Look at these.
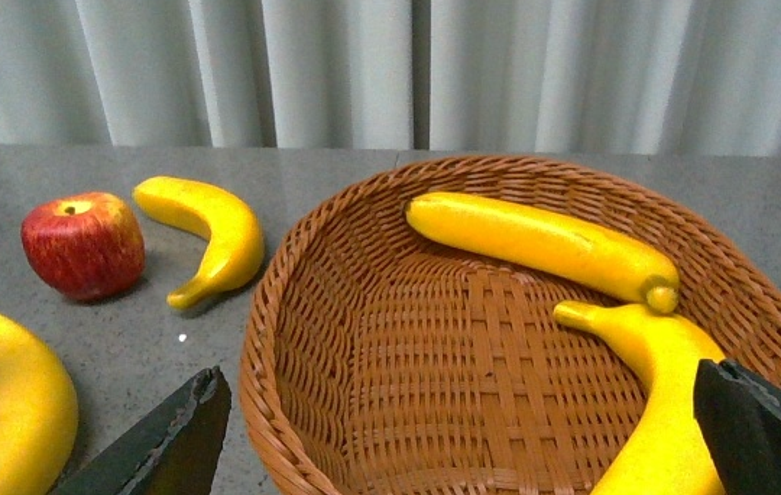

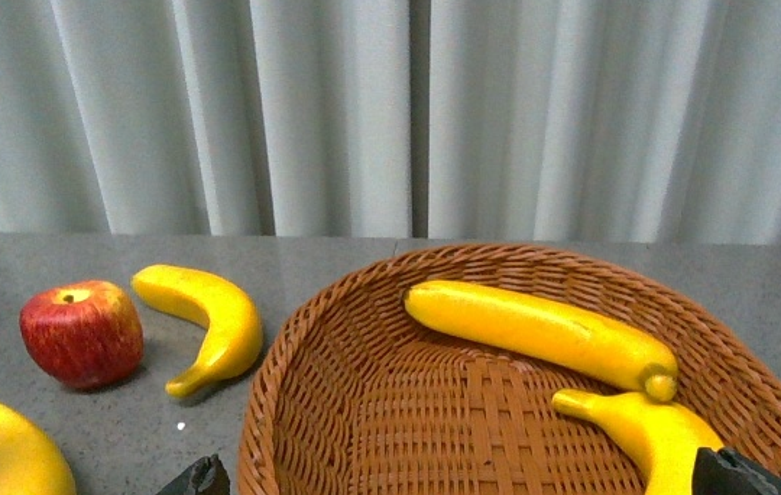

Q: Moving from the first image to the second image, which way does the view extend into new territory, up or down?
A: up
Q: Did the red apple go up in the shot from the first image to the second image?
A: no
